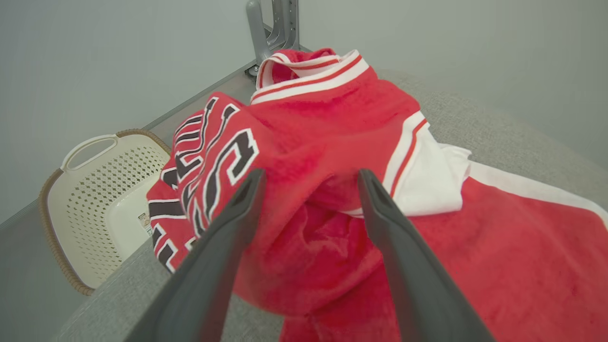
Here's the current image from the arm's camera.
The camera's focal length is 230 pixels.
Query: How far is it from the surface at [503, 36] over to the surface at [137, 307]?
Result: A string stretched from the surface at [503, 36] to the surface at [137, 307] would measure 64.1 centimeters.
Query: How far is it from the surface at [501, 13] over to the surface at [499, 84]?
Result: A string stretched from the surface at [501, 13] to the surface at [499, 84] would measure 13.6 centimeters.
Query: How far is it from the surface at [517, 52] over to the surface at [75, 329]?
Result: A string stretched from the surface at [517, 52] to the surface at [75, 329] would measure 69.8 centimeters.
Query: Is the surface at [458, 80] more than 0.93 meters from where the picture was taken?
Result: No
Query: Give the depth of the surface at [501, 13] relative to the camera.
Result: The surface at [501, 13] lies at roughly 38.6 centimeters from the camera.
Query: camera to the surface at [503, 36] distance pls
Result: The camera sees the surface at [503, 36] at a depth of 40.6 centimeters.
